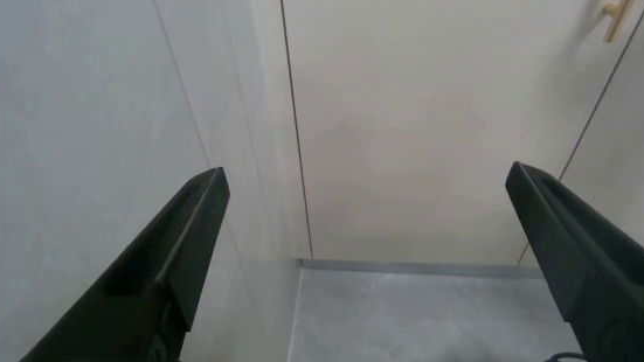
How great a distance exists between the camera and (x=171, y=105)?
0.950 feet

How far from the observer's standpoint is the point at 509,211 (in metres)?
0.64

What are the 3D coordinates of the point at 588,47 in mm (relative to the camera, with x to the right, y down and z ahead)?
(305, -154, 422)

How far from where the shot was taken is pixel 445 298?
0.81 metres

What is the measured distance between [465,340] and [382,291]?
193 millimetres

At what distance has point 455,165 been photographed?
1.873ft

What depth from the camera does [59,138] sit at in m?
0.19

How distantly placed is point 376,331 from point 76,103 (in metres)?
0.69

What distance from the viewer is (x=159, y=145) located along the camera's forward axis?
27.6 centimetres

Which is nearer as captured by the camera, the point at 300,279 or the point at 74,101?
the point at 74,101

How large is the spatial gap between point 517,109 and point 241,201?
0.37m

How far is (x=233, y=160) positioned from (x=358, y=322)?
50.7 centimetres

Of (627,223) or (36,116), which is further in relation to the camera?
(627,223)

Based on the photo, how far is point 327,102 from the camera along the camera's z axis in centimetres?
50.7

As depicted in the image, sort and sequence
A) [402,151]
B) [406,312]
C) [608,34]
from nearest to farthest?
[608,34] < [402,151] < [406,312]

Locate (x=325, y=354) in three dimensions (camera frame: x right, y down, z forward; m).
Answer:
(0.007, 0.338, 0.727)

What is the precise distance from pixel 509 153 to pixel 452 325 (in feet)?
1.31

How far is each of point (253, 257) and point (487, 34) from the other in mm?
385

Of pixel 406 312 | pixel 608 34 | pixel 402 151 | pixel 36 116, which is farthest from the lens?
pixel 406 312

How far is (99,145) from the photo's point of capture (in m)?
0.22

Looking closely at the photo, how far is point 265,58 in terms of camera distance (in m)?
0.47

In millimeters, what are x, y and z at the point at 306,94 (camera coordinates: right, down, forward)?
(-19, -113, 502)

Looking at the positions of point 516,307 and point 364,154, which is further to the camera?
point 516,307
